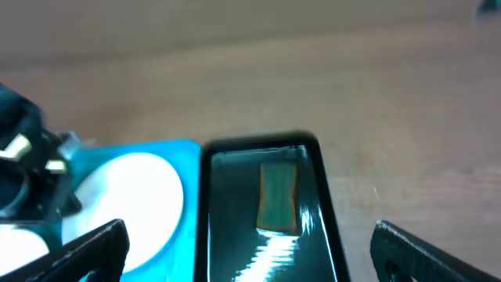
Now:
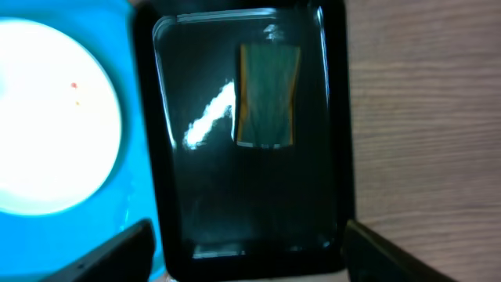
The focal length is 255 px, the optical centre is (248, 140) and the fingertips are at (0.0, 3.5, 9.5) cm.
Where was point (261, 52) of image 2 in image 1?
[272, 166]
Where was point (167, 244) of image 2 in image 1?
out of view
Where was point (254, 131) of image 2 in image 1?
[267, 214]
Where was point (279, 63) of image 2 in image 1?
[282, 170]
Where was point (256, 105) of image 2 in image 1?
[269, 199]
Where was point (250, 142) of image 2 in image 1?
[265, 225]
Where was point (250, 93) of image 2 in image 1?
[266, 191]
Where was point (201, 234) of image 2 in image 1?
out of view
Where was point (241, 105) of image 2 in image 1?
[260, 200]
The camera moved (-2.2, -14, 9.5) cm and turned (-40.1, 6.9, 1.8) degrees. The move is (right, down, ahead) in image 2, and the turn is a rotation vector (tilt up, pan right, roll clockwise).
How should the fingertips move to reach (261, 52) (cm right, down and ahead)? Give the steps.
In image 1: (272, 166)
Lens distortion: small
Corrected for the turn = (272, 166) rotated by (40.1, -6.9, -1.8) degrees = (239, -34)
Parallax in y = -34 − 52 = -86 px
Pixels from centre = -34 − 140 = -174 px
Depth = (focal length × move down − pixels from centre × move ahead) ÷ parallax = (255 × (-14) − (-174) × 9.5) ÷ (-86) = (-3570 − (-1653)) ÷ (-86) = -1917 ÷ (-86) = 22.3 cm
Right of the camera = (x − centre x) × depth ÷ focal length = (261 − 248) × 22.3 ÷ 255 = 1.1 cm
Down from the camera = (y − centre y) × depth ÷ focal length = (52 − 140) × 22.3 ÷ 255 = -7.7 cm
Offset = (right, down, depth) − fingertips = (1.1, -7.7, 22.3) − (0.0, 3.5, 9.5) = (1.1, -11.2, 12.8) cm
Between the fingers? no
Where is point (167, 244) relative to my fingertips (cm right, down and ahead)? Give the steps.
In image 1: out of view, so can't triangulate
Depth ≈ 27.0 cm
Right of the camera ≈ -8.6 cm
Down from the camera ≈ 11.2 cm
Offset = (right, down, depth) − fingertips = (-8.6, 11.2, 27.0) − (0.0, 3.5, 9.5) = (-8.6, 7.7, 17.5) cm
Between the fingers? no
